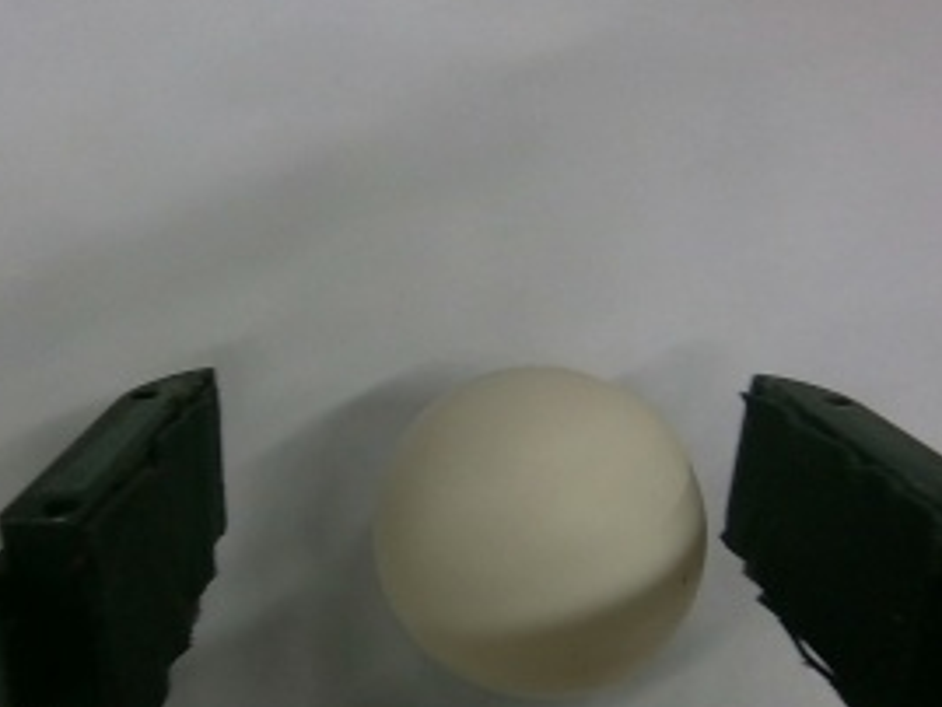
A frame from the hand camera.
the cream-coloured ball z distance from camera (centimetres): 7.7
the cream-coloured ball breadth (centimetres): 3.6
